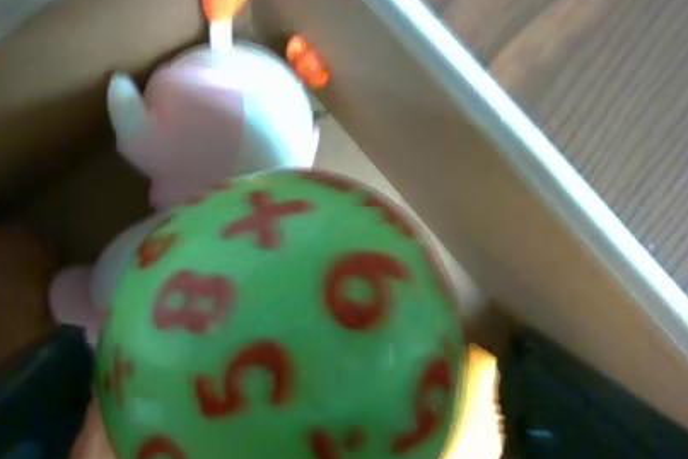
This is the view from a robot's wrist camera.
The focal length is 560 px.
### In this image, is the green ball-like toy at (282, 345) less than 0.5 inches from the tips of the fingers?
No

